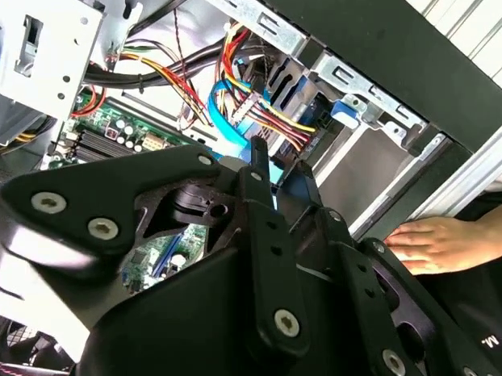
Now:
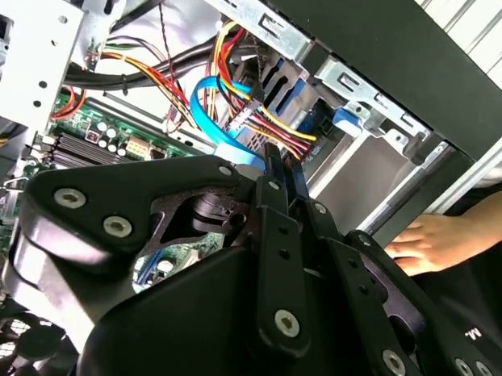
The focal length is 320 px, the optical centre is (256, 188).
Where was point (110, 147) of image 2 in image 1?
[127, 143]
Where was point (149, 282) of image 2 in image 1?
[163, 276]
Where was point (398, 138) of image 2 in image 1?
[395, 130]
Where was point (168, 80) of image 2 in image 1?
[181, 79]
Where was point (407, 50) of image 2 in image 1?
[398, 44]
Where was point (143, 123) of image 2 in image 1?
[158, 121]
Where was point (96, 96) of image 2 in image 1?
[115, 96]
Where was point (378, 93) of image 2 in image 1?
[372, 85]
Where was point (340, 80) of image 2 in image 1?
[335, 73]
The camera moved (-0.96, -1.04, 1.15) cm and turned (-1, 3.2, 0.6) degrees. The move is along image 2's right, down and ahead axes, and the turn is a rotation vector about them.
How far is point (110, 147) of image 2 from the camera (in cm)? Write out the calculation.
Same point in image 1: (127, 143)
Lens distortion: small
Without the rotation = (127, 143) rotated by (1, -3.2, -0.6) degrees = (105, 138)
Parallax in y = 138 - 147 = -9 px, too small to triangulate
Estimated depth ~ 30.3 cm
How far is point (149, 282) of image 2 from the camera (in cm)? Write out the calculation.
Same point in image 1: (163, 276)
Lens distortion: small
Without the rotation = (163, 276) rotated by (1, -3.2, -0.6) degrees = (145, 273)
Parallax in y = 273 - 282 = -9 px, too small to triangulate
Estimated depth ~ 42.8 cm
